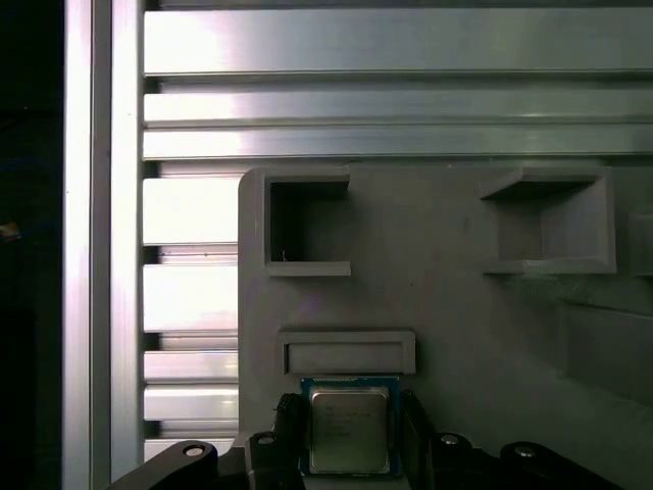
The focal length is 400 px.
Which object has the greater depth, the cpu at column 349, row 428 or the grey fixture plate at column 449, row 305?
The grey fixture plate, I'd say.
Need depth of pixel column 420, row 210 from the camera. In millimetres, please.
179 mm from the camera.
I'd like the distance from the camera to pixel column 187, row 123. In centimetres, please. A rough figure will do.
Somewhere near 19 cm.
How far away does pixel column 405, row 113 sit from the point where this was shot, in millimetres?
That's 189 mm.
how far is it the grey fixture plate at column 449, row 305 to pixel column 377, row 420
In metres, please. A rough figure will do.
The distance is about 0.06 m.
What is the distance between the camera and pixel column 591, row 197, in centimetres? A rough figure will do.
Looks like 15 cm.
